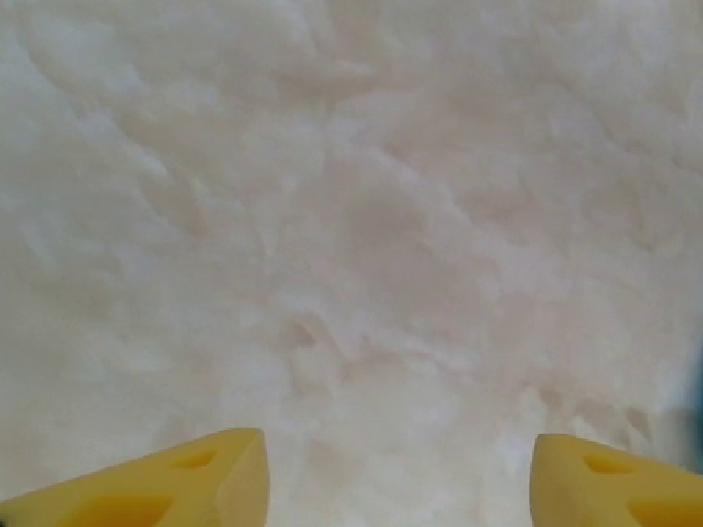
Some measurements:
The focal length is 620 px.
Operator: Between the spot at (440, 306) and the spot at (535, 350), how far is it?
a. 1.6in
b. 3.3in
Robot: a.
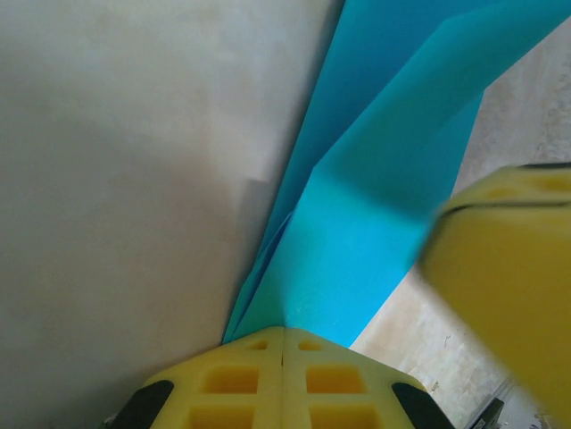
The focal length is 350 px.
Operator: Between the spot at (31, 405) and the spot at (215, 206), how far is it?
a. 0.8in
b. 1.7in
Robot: b.
